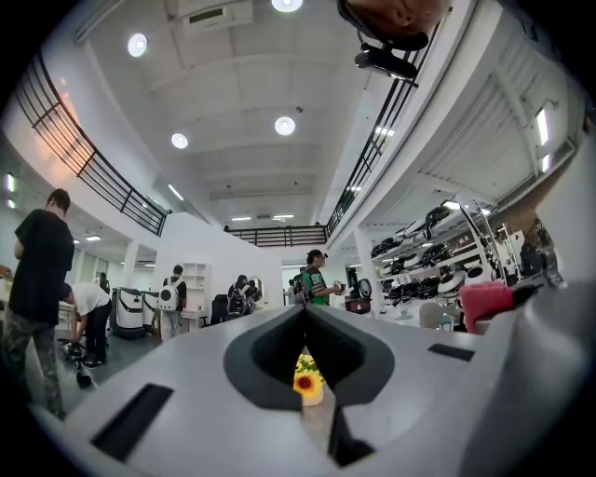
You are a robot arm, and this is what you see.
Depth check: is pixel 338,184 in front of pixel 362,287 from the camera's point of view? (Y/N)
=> N
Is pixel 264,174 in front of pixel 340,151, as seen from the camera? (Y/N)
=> N
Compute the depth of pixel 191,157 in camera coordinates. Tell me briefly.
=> 375 centimeters or so.
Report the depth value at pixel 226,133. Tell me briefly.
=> 347 centimeters, roughly.
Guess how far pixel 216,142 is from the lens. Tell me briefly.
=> Depth: 360 centimeters.
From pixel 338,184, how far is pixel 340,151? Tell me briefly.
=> 138 centimeters or so.
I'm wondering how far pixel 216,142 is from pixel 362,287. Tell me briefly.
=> Approximately 556 centimeters.
